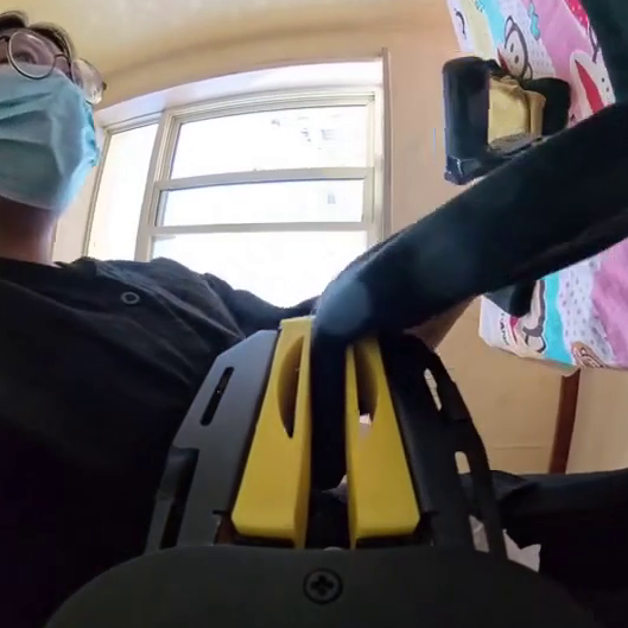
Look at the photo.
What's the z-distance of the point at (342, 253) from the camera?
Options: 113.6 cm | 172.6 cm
172.6 cm
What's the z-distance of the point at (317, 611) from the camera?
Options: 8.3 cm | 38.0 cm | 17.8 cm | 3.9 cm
3.9 cm
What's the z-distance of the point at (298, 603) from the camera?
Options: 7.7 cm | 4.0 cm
4.0 cm
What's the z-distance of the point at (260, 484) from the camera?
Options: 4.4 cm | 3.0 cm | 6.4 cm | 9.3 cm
6.4 cm
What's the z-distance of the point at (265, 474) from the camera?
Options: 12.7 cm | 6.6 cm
6.6 cm
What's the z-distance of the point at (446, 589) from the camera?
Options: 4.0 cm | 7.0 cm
4.0 cm
